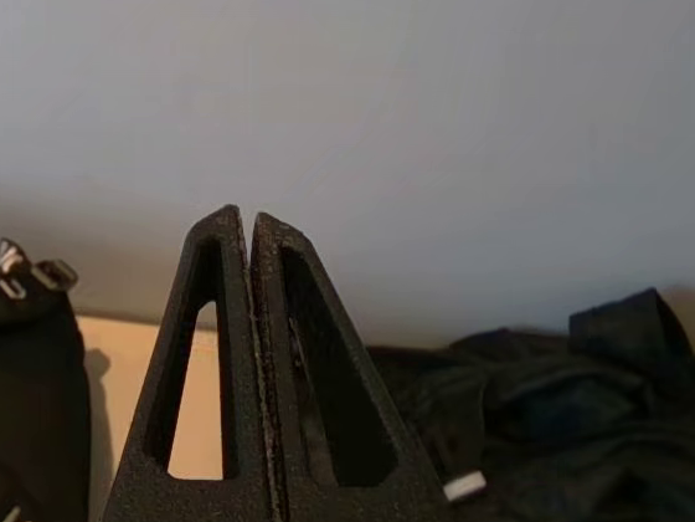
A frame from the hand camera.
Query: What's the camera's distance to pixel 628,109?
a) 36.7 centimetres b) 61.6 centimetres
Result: b
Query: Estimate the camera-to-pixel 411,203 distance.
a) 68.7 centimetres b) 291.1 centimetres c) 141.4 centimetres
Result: a
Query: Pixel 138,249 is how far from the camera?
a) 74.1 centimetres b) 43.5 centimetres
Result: a
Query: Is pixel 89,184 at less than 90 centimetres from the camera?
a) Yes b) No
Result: a
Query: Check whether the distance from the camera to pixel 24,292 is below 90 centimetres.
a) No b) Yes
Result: b
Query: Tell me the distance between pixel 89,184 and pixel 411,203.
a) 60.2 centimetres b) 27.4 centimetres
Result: b
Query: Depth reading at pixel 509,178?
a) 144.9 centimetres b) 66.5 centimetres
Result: b
